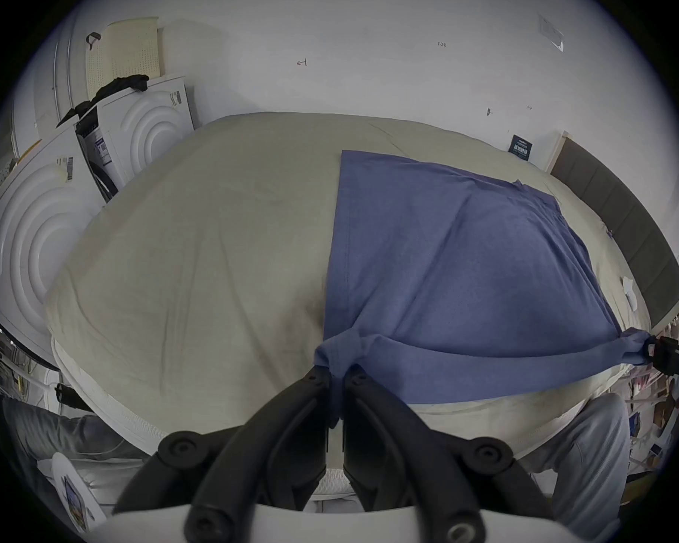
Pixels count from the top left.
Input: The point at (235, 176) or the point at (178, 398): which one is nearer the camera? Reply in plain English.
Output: The point at (178, 398), it seems.
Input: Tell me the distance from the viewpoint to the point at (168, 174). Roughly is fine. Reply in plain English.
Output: Looks like 39 centimeters.
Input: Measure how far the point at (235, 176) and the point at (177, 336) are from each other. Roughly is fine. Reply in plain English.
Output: 32 centimeters
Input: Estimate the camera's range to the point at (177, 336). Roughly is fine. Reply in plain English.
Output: It's 17 centimeters away.
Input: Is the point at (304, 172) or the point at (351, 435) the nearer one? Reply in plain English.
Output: Should be the point at (351, 435).
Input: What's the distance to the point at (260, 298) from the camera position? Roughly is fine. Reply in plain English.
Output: Depth: 20 centimeters.
